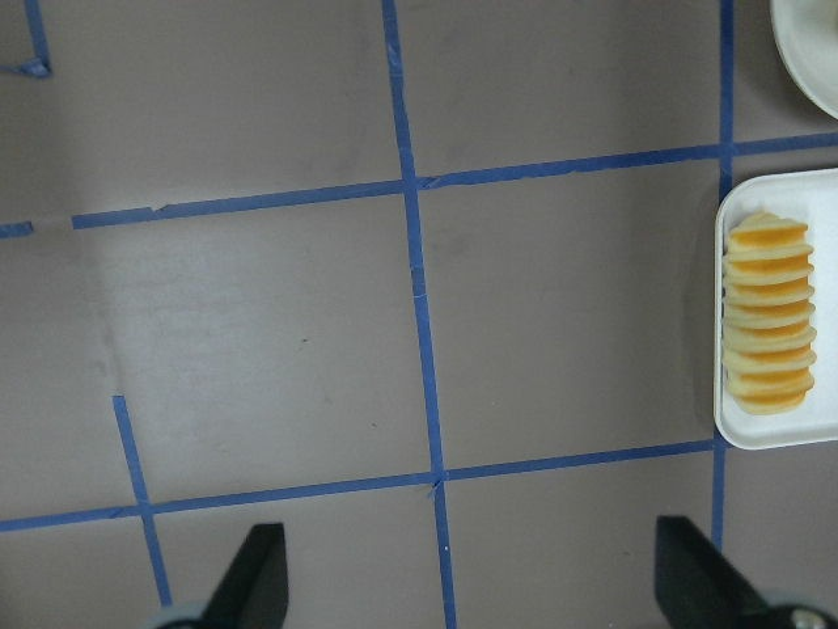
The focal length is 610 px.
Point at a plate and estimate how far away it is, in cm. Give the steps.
Position in the image: (804, 197)
Edge pixels: (775, 174), (775, 446)
Size in the image = 446 - 174 = 272 px
Physical size ≈ 22.2 cm
Depth = focal length · physical size / size in the image = 610 · 22.2 / 272 = 49.8 cm
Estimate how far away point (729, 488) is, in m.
0.523
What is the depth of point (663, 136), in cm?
45.0
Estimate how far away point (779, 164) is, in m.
0.458
